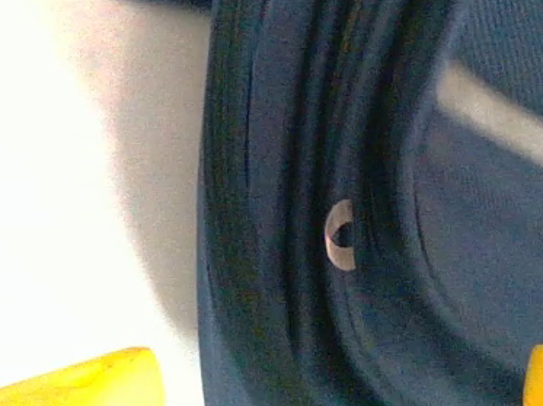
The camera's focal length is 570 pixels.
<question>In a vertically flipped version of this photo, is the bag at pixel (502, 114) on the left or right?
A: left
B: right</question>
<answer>B</answer>
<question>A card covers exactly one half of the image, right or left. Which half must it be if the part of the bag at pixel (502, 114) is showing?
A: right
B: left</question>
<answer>B</answer>
